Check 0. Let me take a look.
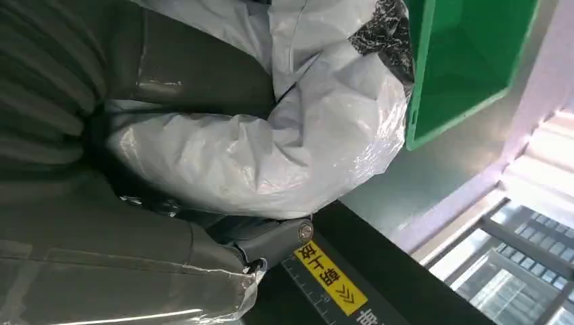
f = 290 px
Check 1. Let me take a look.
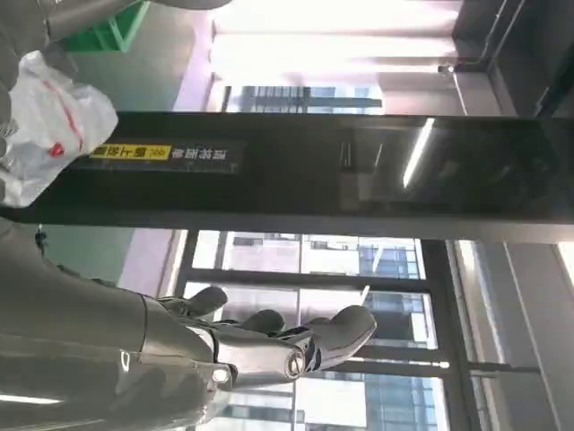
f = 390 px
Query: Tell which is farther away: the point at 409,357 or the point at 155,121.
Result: The point at 409,357.
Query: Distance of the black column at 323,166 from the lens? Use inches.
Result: 16.2 inches.
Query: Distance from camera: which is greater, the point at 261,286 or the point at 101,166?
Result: The point at 261,286.
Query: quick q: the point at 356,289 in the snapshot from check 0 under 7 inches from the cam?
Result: Nope.
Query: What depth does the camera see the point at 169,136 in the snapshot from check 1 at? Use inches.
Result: 17.6 inches.
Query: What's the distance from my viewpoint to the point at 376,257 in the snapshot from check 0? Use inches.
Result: 10.4 inches.
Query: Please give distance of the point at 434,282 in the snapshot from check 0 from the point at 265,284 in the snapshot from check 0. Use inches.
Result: 5.6 inches.
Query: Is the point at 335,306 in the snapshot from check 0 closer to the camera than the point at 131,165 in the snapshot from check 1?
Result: Yep.
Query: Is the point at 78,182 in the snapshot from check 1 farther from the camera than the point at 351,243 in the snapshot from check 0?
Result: Yep.
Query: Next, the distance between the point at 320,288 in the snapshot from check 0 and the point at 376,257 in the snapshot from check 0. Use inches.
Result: 2.3 inches.
